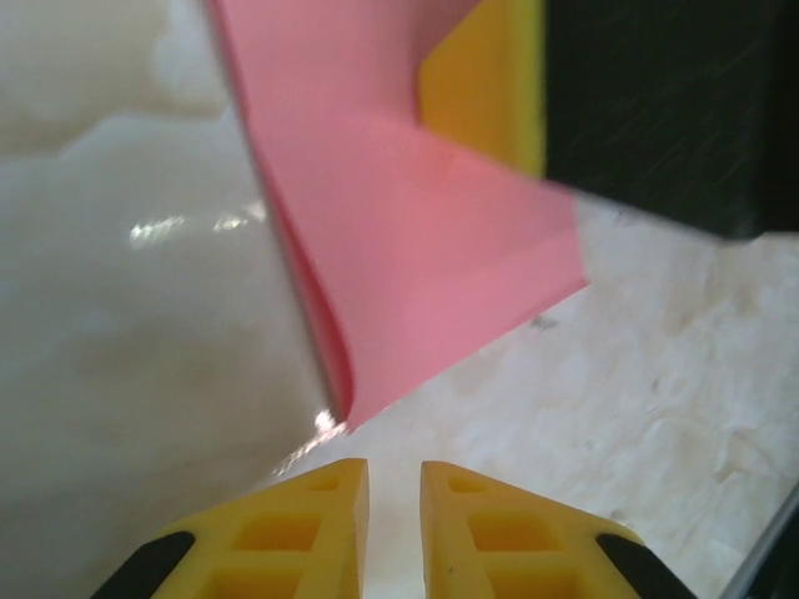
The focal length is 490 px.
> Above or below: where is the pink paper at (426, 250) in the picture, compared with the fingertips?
Above
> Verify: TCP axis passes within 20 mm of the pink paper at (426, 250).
No
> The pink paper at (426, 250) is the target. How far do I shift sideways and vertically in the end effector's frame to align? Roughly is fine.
1 cm right / 3 cm up
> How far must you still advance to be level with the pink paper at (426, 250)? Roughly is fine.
4 cm
